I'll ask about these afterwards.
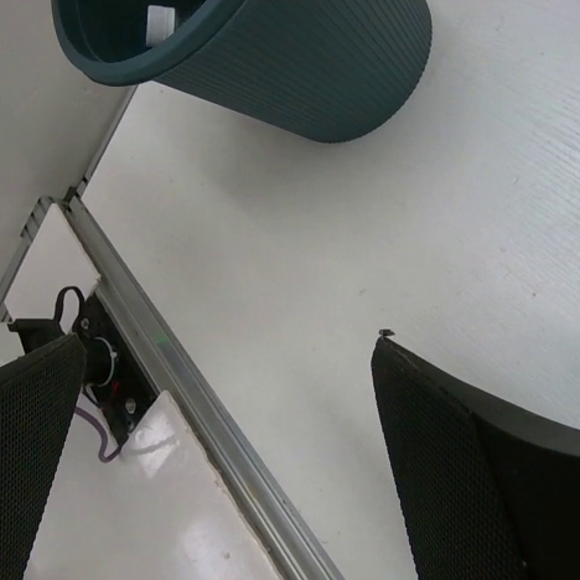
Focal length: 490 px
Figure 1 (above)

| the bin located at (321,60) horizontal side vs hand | Right |
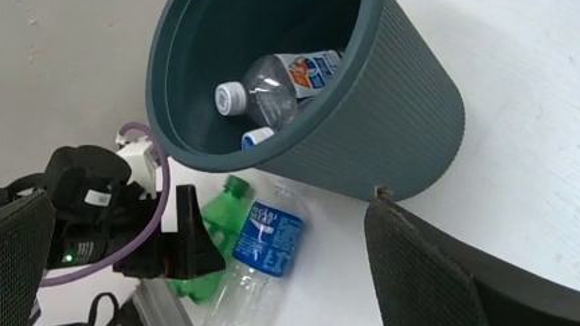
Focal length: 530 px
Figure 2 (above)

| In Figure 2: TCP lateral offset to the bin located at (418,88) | Right 15.5 cm |
